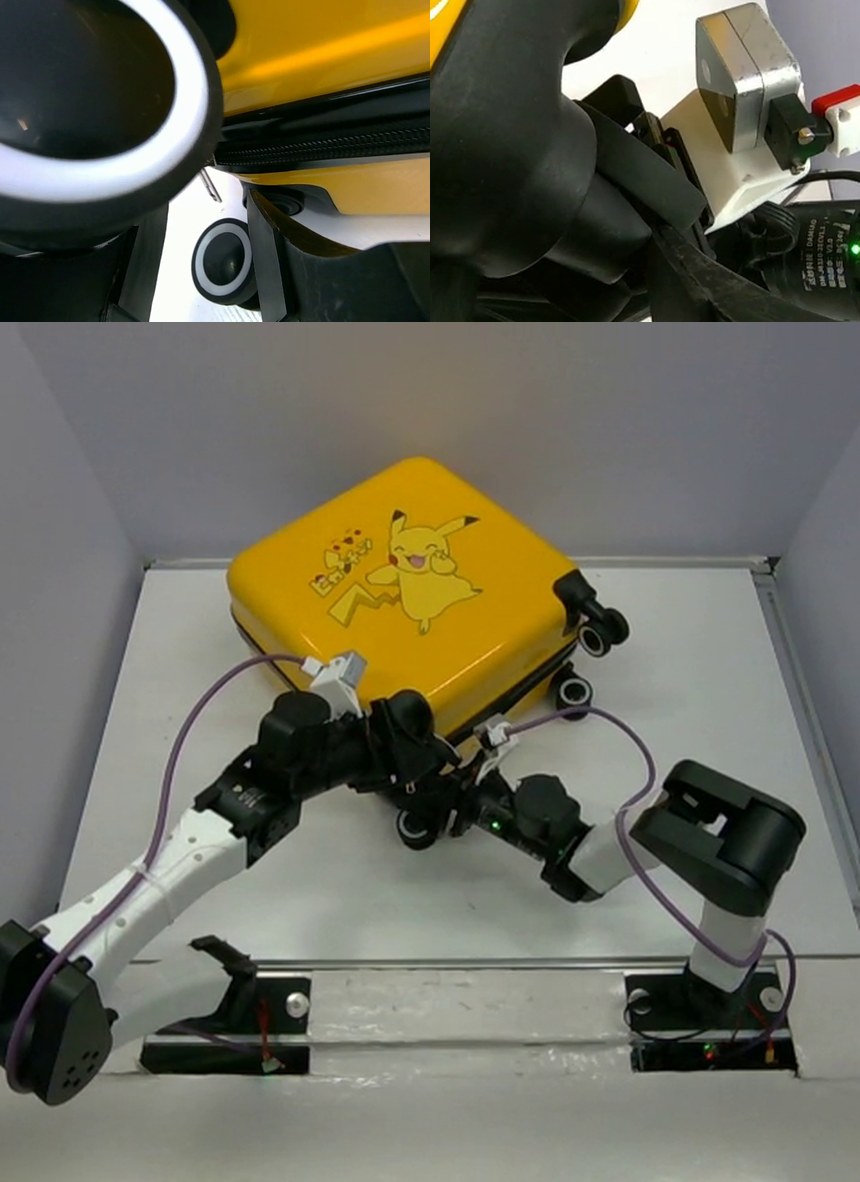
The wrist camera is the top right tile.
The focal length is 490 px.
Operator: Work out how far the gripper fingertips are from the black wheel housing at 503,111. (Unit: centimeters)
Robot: The distance separating the black wheel housing at 503,111 from the fingertips is 6.5 centimetres.
